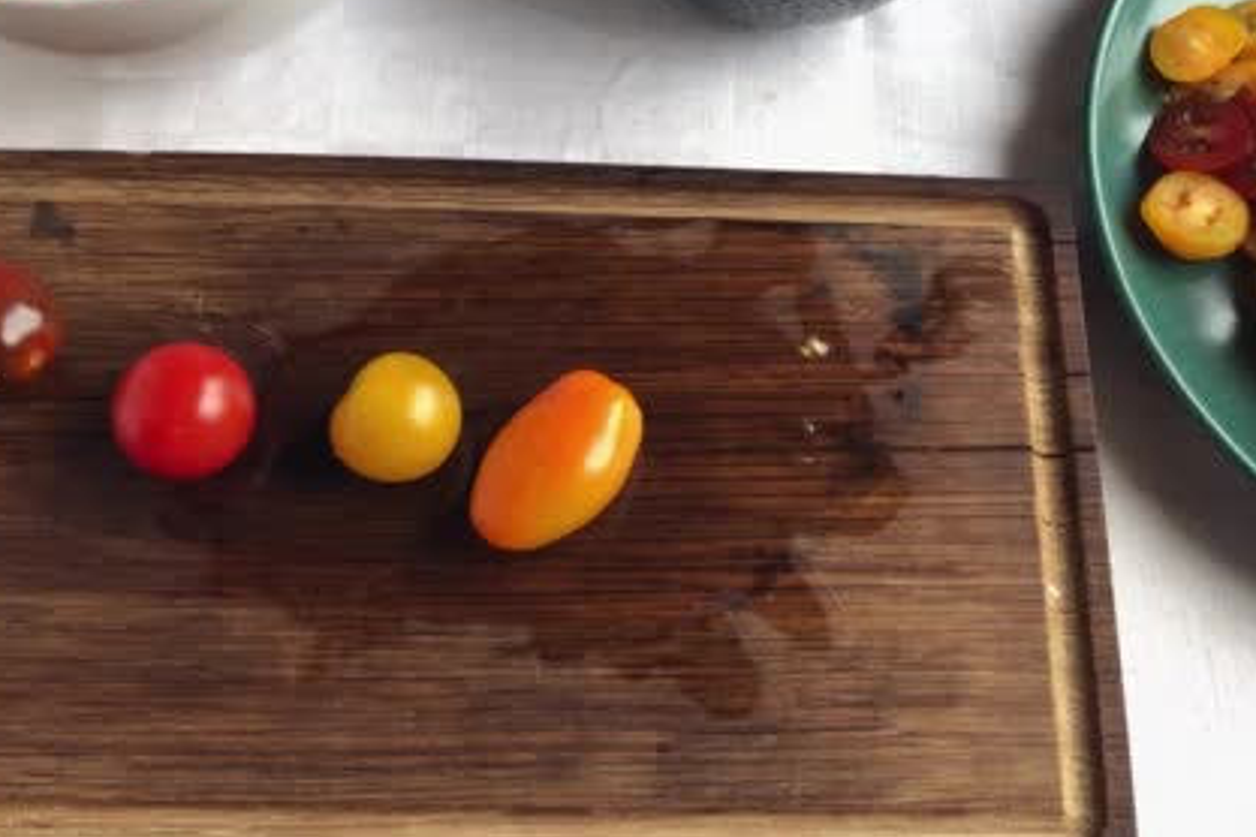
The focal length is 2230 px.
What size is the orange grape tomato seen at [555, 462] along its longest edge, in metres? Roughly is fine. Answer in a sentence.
Based on the photo, the length of the orange grape tomato seen at [555, 462] is estimated at 0.04 metres.
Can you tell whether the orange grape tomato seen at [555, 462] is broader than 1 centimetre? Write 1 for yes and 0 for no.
1
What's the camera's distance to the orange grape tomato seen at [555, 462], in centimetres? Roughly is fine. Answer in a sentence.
The distance from the camera to the orange grape tomato seen at [555, 462] is 42 centimetres.
